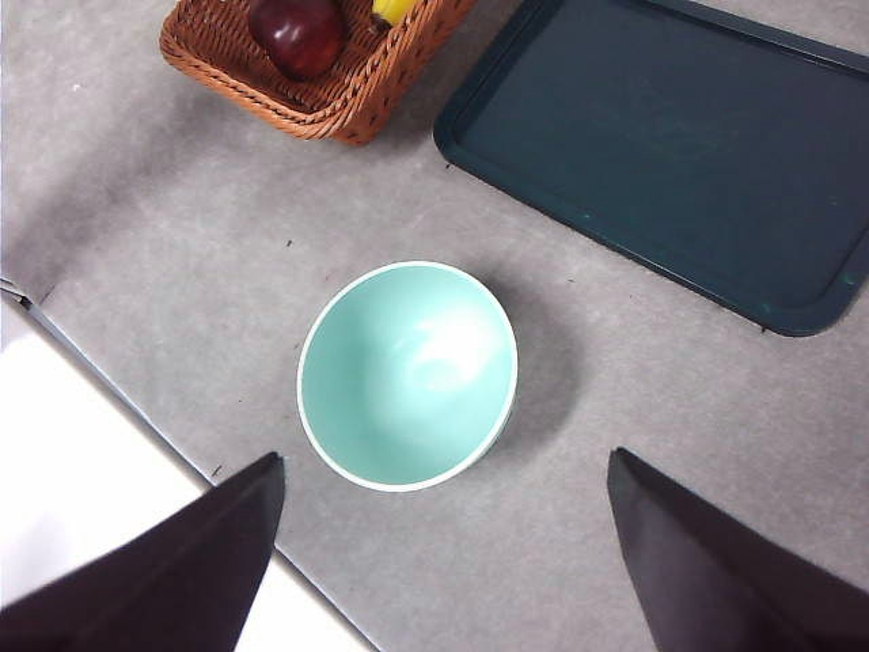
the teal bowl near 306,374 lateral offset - 0.078 meters to the left
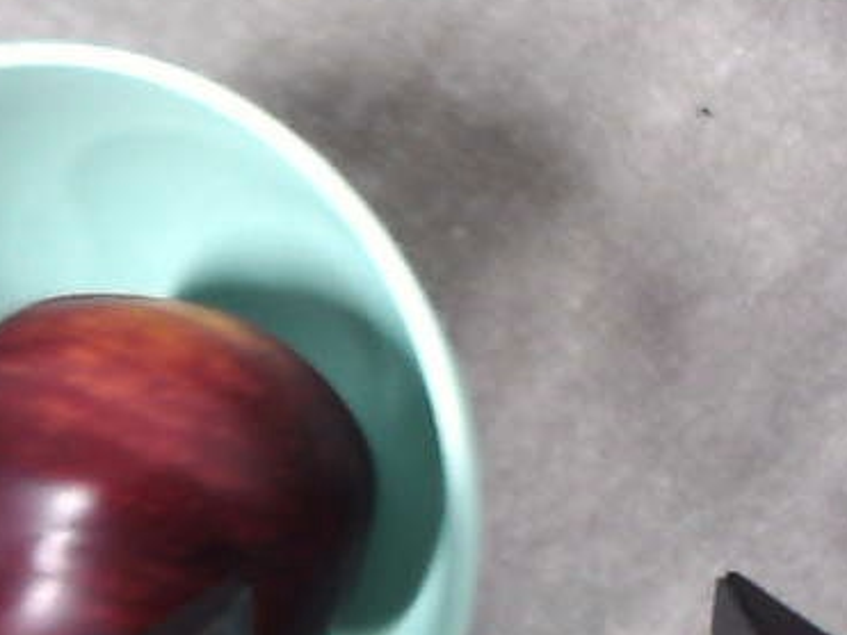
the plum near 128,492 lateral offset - 0.044 meters to the left
